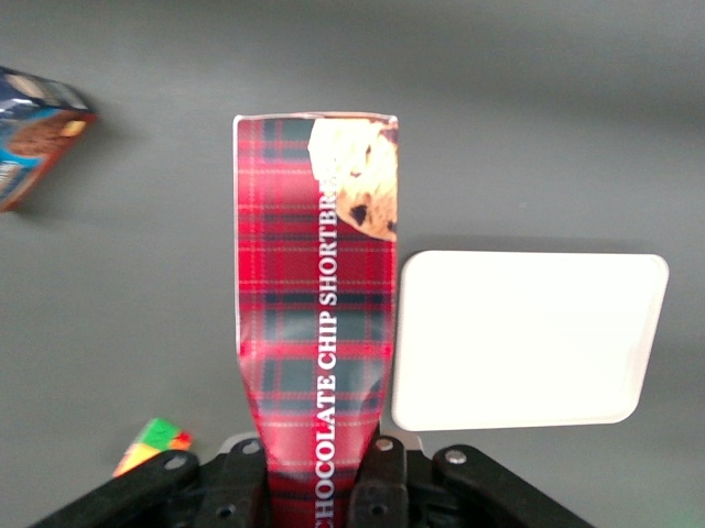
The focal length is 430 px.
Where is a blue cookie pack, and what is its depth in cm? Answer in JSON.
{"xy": [33, 125], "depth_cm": 38.1}
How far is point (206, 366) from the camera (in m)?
0.567
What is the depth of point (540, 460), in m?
0.676
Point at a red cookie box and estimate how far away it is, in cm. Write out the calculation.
Position in the image: (317, 319)
Endpoints: (237, 320), (393, 320)
Size in the image = 393 - 237 = 156 px
Actual size: about 3.7 cm
Distance = focal length * actual size / size in the image = 430 * 3.7 / 156 = 10.2 cm
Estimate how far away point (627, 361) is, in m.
0.647
